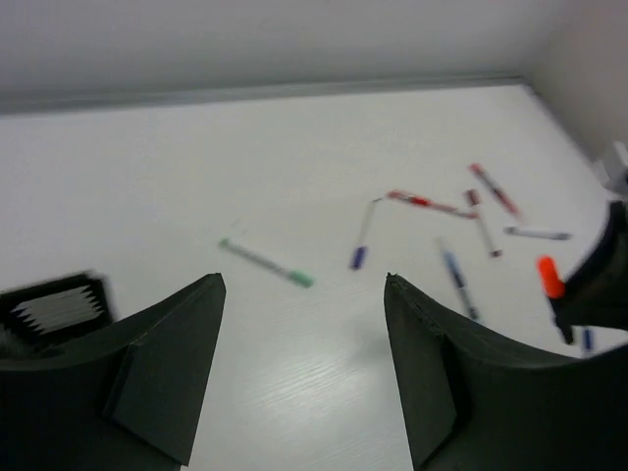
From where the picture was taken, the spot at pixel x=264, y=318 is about 44.4 cm away.
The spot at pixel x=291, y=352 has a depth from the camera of 43.2 cm.
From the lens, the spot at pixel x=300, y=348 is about 43.8 cm away.
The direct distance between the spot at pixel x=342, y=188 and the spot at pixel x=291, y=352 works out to 25.5 cm.
